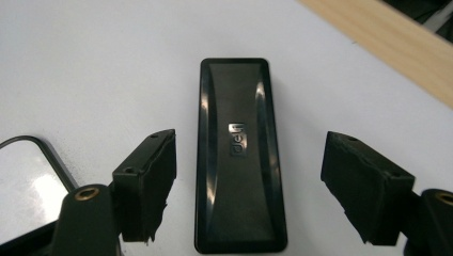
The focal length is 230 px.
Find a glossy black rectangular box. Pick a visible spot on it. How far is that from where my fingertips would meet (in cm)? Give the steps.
Where the fingertips would meet: at (244, 141), depth: about 11.2 cm
Glossy black rectangular box: at (239, 216), depth: about 12.4 cm
Ahead = object depth - fingertip depth = 12.4 - 11.2 = 1.2 cm
Right of the fingertips: about -0.1 cm
Down from the fingertips: about 4.1 cm
Total distance = sqrt(ahead^2 + right^2 + down^2) = sqrt(1.2^2 + (-0.1)^2 + 4.1^2) = 4.3 cm
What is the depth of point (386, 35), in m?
0.246
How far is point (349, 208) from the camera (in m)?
0.082
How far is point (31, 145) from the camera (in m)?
0.163
